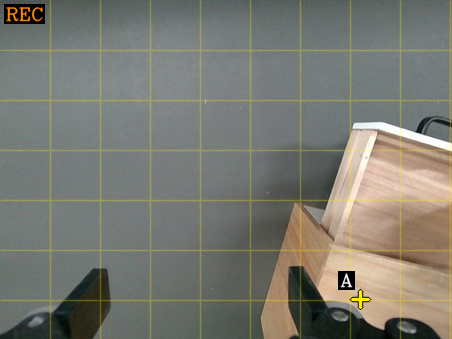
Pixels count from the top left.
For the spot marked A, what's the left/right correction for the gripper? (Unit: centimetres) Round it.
Right by 19 cm.
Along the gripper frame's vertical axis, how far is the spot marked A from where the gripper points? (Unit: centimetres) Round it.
Down by 12 cm.
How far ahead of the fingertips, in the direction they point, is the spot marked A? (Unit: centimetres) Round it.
22 cm.
